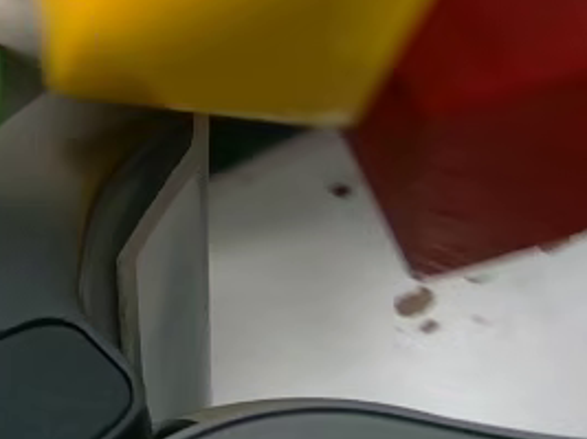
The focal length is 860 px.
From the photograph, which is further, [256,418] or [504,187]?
[504,187]

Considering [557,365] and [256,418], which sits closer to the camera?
[256,418]

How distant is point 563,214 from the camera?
149 mm

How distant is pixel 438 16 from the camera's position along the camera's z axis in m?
0.13

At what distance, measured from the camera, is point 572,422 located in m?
0.33

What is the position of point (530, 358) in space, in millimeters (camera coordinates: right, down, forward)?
(72, 43, 279)

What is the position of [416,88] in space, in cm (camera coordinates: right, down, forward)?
(1.7, -1.8, 12.3)

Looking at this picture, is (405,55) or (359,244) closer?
(405,55)

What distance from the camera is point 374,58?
0.11m

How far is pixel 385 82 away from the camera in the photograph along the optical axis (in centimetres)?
12.9

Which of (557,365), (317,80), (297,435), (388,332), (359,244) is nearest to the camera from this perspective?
(297,435)

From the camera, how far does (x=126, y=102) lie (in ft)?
0.34

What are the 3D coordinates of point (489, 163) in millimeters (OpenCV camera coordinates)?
(29, -9, 133)

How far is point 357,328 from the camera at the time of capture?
23.4cm

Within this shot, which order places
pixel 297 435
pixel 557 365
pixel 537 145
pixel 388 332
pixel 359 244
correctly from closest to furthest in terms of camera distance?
pixel 297 435 → pixel 537 145 → pixel 359 244 → pixel 388 332 → pixel 557 365

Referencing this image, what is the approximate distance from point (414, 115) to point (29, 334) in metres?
0.07

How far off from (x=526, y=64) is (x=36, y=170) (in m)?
0.07

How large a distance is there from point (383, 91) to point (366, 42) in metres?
0.02

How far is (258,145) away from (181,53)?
0.07m

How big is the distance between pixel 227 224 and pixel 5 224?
10.1 centimetres

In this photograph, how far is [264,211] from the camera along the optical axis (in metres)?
0.18

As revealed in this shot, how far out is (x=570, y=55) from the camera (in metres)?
0.12

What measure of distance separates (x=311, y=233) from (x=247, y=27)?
10.0cm
